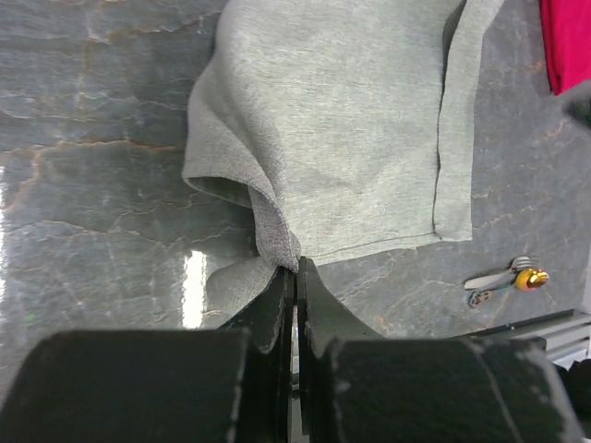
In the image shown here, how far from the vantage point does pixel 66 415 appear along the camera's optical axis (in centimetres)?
2.9

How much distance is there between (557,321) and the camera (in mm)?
616

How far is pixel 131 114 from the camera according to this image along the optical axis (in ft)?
0.753

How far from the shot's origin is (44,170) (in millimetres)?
208

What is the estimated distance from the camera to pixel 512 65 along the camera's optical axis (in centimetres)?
45.9

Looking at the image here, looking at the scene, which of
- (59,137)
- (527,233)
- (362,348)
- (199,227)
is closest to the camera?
(362,348)

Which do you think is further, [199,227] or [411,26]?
[411,26]

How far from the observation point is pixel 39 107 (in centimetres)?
20.4

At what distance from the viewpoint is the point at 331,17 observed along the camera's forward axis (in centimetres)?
29.8

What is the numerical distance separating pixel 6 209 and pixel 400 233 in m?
0.322

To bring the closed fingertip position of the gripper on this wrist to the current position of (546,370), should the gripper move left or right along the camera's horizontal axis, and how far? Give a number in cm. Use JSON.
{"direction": "right", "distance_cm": 2.4}

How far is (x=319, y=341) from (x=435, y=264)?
37.5 cm

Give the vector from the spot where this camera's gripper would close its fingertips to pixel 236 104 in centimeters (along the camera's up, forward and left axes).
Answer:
(9.2, 7.5, 3.8)

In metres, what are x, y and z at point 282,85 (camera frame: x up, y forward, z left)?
(0.104, 0.273, 0.014)

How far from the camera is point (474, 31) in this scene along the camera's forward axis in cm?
39.9

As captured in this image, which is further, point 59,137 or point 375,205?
point 375,205

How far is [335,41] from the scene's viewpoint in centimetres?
30.1

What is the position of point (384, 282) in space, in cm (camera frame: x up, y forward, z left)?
(-6.1, 37.1, -8.6)

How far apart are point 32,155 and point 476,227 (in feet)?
1.474

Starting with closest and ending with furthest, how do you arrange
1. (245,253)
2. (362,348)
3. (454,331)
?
(362,348) → (245,253) → (454,331)

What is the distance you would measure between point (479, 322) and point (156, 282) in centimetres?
42.0

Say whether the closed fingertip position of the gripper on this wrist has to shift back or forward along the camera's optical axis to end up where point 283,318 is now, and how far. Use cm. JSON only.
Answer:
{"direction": "back", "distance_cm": 6.0}

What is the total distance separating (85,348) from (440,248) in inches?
16.69

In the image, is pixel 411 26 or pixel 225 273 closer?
pixel 225 273

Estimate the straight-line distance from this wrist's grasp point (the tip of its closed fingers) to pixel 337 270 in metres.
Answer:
0.191

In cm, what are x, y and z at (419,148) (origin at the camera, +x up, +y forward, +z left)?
(7.9, 38.0, -12.5)

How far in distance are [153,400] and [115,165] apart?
23.0 centimetres
